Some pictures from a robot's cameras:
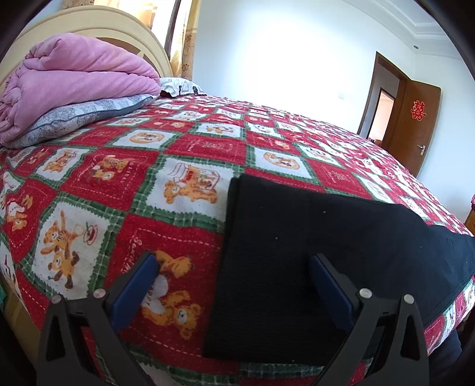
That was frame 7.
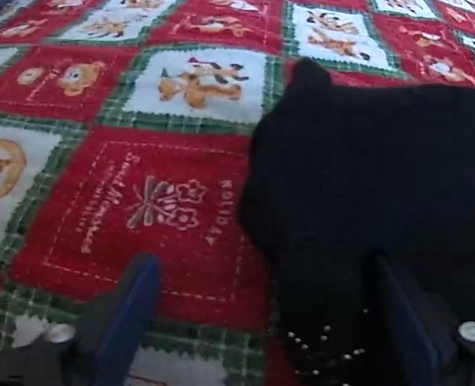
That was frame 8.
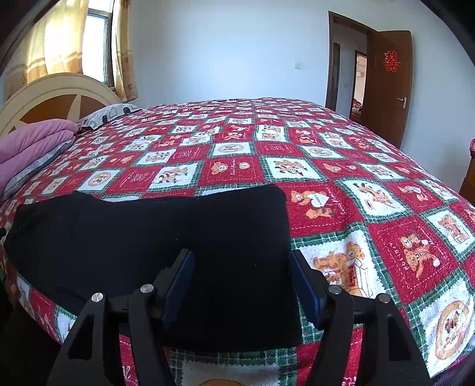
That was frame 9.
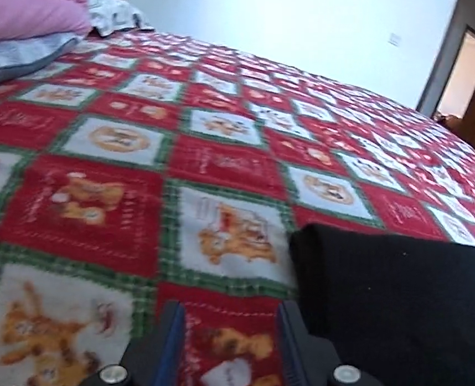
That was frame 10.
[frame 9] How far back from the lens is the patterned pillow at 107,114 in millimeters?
899
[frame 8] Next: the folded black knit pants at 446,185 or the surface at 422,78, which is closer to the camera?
folded black knit pants at 446,185
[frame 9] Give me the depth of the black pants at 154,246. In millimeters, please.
131
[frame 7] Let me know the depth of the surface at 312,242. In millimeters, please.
111
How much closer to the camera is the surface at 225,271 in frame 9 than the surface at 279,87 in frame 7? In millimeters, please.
1796
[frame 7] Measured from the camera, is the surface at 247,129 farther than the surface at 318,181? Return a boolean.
true
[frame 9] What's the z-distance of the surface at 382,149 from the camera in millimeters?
414
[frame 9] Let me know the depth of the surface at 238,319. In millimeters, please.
102
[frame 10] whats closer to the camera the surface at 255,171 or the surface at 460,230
surface at 255,171
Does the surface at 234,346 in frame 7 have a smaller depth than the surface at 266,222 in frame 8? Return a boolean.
true
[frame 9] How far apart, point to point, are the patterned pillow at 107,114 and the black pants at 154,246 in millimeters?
1315
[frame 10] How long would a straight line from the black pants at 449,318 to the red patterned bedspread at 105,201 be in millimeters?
239
